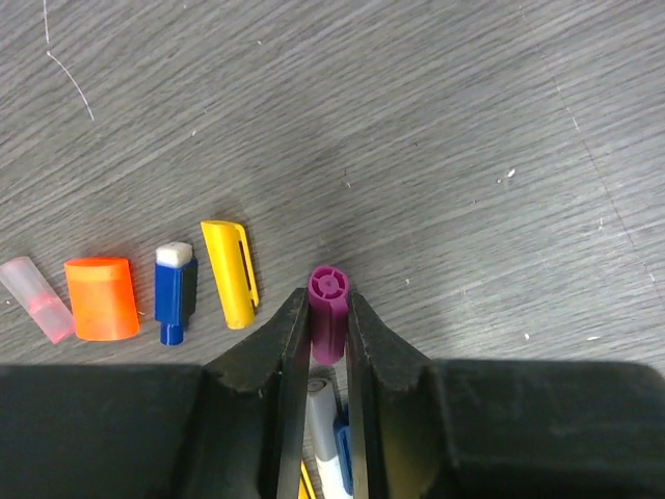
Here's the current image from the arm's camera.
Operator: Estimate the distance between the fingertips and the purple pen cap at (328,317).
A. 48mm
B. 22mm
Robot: B.
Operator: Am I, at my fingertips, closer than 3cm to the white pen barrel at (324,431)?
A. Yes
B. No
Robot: B.
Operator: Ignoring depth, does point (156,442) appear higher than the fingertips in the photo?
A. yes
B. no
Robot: B.
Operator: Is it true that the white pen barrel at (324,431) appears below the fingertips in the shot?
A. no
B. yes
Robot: B.
